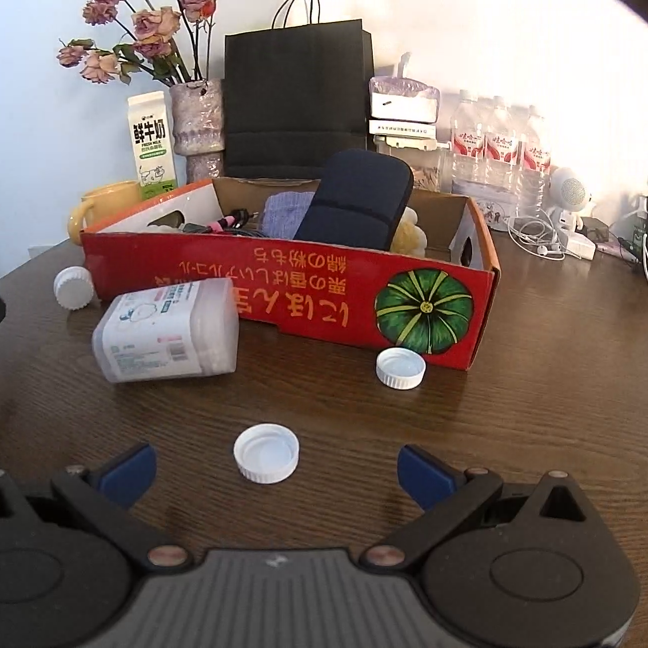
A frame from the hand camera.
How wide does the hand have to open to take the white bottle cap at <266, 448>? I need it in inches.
roughly 1.2 inches

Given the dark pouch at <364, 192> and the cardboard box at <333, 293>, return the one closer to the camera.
the cardboard box

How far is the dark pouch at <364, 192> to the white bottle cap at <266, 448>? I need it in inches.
roughly 8.0 inches

